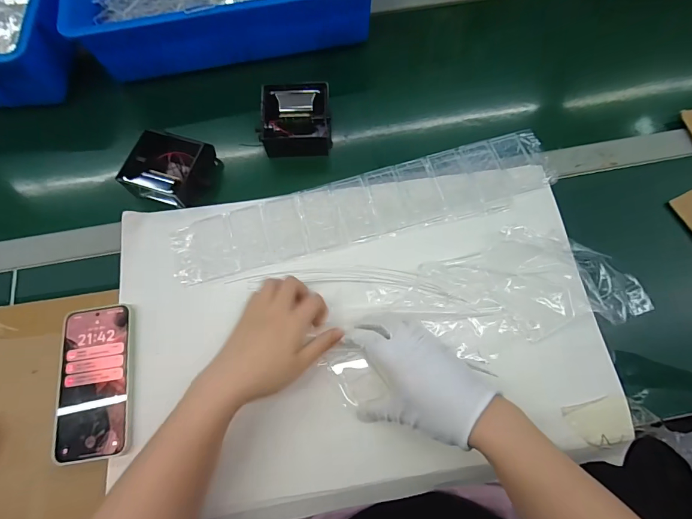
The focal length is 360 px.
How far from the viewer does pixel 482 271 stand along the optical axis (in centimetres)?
43.0

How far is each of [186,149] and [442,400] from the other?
459 mm

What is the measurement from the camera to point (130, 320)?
0.414 metres

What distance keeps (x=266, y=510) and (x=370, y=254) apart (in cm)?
29.9

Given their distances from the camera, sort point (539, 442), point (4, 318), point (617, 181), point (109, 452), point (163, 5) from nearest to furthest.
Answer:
point (539, 442), point (109, 452), point (4, 318), point (617, 181), point (163, 5)

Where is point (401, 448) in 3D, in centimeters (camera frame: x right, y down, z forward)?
(6.2, 20.8, 40.0)

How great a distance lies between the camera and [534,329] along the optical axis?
0.412 metres

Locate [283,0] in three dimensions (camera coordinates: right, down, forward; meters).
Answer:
(-0.086, -0.357, 0.502)

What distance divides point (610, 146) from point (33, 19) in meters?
0.792

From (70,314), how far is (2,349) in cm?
8.5

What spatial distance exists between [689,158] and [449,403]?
0.494m

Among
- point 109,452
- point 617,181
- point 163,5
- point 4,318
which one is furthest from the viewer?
point 163,5

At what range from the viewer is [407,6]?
0.639 m

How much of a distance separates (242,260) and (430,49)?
572 mm

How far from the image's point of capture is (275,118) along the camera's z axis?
508 millimetres

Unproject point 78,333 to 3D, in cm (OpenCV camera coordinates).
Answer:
(-30.1, 8.4, 40.9)

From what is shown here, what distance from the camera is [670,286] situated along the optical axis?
0.435 m

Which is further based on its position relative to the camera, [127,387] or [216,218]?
[216,218]

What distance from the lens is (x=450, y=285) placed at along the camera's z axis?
1.385 ft

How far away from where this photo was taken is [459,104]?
0.809m

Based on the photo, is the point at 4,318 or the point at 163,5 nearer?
the point at 4,318

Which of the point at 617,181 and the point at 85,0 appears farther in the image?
the point at 85,0

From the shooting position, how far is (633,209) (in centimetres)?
46.7
